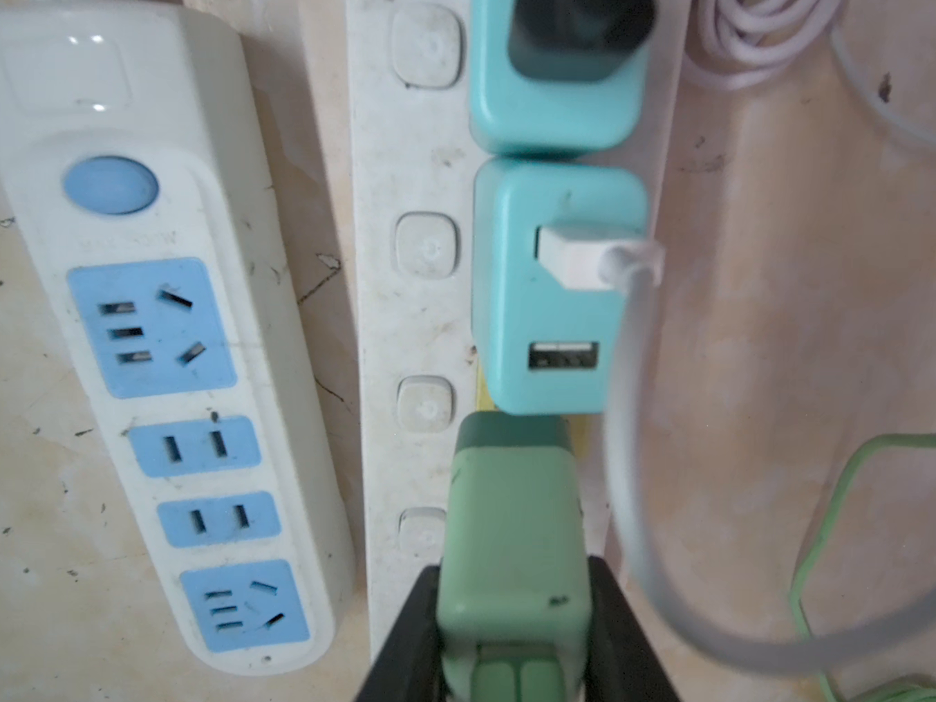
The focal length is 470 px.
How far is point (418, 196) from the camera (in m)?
0.114
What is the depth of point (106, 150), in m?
0.107
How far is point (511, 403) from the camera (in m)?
0.081
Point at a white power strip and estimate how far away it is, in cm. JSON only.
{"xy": [106, 88], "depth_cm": 10.2}
